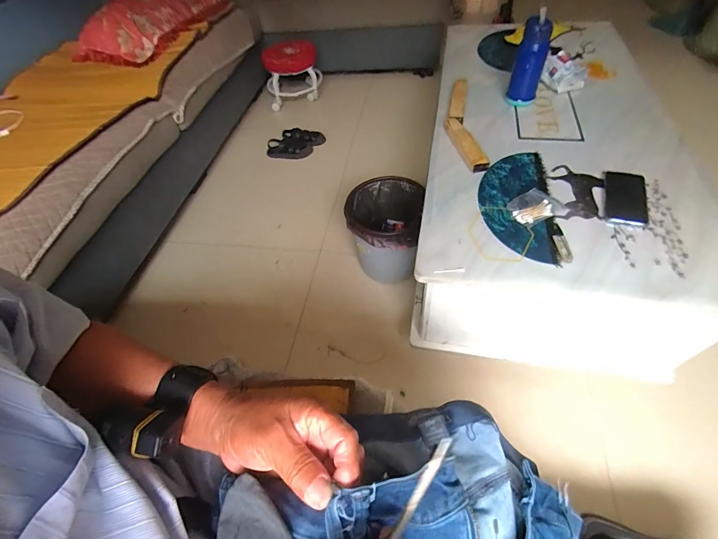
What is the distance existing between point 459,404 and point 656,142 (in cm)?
88.9

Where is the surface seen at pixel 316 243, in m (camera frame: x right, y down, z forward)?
(-0.174, -0.106, 1.404)

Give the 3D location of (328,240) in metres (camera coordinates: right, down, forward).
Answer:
(-0.122, -0.116, 1.361)

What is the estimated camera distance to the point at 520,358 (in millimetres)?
872

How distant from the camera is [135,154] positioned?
1.15 metres

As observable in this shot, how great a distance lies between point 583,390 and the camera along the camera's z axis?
87.0cm

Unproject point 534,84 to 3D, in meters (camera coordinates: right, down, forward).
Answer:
(0.503, -0.533, 0.991)

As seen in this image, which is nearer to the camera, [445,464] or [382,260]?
[445,464]

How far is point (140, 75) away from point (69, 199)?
2.214 ft

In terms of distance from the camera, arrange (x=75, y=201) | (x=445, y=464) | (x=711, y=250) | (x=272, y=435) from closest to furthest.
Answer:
(x=272, y=435)
(x=445, y=464)
(x=711, y=250)
(x=75, y=201)

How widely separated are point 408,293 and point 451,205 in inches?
15.15

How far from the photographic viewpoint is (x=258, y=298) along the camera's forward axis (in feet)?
3.89

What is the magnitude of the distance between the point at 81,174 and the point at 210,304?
1.692 ft

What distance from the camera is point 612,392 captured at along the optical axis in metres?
0.87

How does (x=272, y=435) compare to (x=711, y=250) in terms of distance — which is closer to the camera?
(x=272, y=435)

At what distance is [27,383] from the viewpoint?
216 mm

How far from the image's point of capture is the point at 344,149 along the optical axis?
1673 mm

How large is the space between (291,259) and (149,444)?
39.05 inches

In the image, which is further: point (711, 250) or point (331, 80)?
point (331, 80)

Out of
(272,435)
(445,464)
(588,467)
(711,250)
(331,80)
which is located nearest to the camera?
(272,435)

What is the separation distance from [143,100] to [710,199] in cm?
163.9

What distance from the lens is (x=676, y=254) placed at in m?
0.65

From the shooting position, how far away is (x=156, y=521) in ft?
0.86
